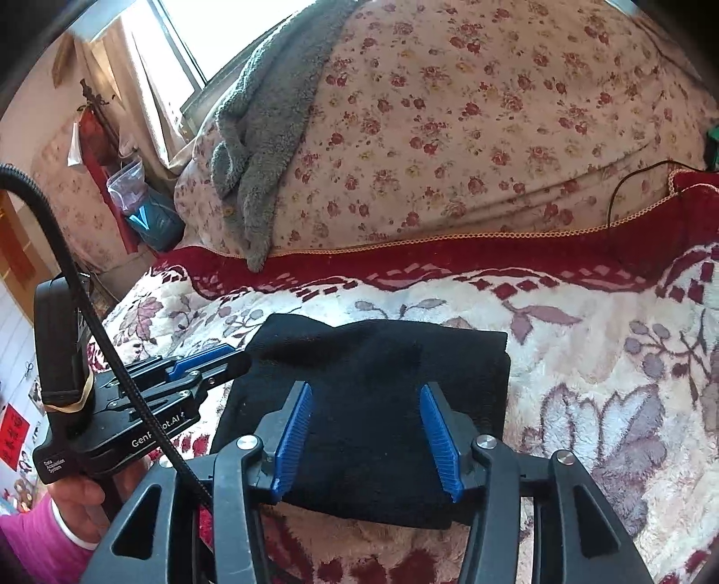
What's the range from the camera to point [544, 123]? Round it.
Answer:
Point [544, 123] sits about 0.28 m away.
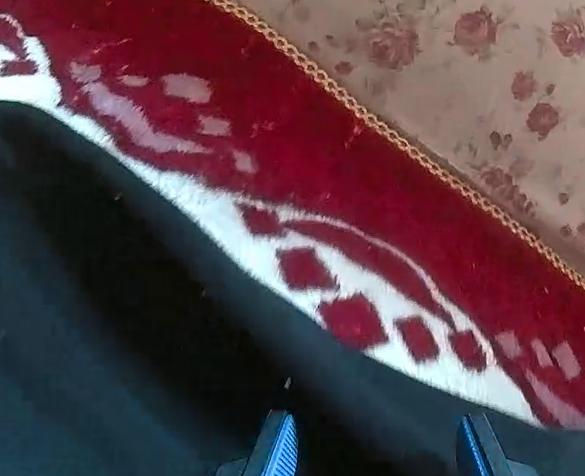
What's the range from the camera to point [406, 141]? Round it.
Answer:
Point [406, 141] sits about 0.28 m away.
